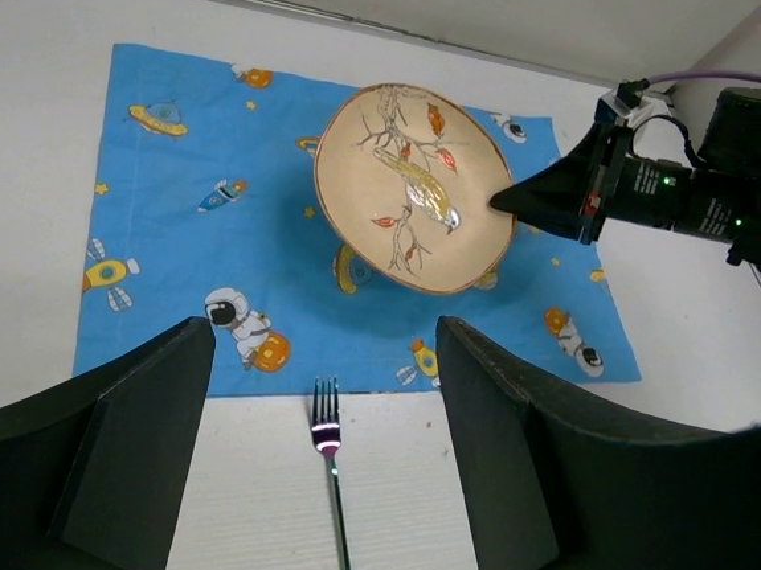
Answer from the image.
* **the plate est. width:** 19.2 cm
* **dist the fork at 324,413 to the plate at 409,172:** 22.6 cm
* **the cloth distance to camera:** 46.0 cm
